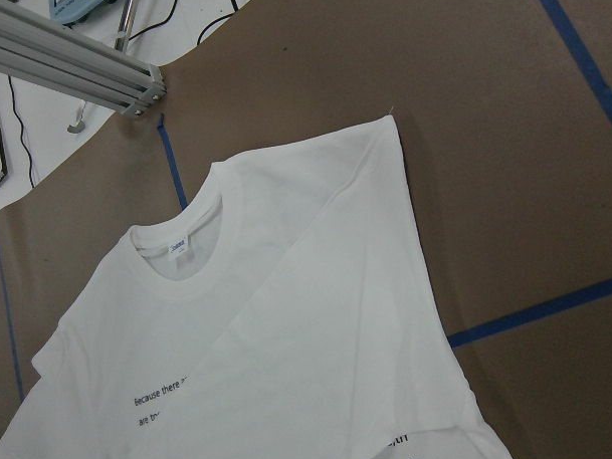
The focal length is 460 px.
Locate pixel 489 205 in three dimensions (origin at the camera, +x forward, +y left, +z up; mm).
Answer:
(360, -143, 19)

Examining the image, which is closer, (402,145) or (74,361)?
(402,145)

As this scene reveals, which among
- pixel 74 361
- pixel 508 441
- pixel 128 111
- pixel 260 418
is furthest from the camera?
pixel 74 361

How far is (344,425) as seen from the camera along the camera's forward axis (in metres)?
0.405

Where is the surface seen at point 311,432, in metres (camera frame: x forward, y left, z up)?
(0.423, -0.005, -0.185)

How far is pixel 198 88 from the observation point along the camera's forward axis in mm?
538

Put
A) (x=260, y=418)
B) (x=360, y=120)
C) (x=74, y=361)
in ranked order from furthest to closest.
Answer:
(x=74, y=361) > (x=260, y=418) > (x=360, y=120)

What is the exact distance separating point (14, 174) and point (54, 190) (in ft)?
1.160

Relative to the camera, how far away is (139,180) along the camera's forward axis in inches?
22.87

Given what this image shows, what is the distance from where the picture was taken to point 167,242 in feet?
1.778

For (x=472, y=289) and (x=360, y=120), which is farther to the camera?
(x=360, y=120)

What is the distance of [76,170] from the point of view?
0.651 m

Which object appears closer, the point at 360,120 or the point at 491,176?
the point at 491,176

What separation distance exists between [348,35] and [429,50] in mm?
85

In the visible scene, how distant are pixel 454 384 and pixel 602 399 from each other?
0.098 m

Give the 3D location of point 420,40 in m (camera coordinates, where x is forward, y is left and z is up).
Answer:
(0.401, -0.099, 0.164)

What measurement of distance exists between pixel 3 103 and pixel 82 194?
0.529 metres

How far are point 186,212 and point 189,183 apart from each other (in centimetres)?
3.4

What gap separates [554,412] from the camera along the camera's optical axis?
12.86 inches

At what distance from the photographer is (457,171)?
0.376 meters

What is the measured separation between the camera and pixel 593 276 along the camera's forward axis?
32.1cm

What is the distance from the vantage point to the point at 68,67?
47.0 centimetres

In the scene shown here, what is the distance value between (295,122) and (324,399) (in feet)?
0.872
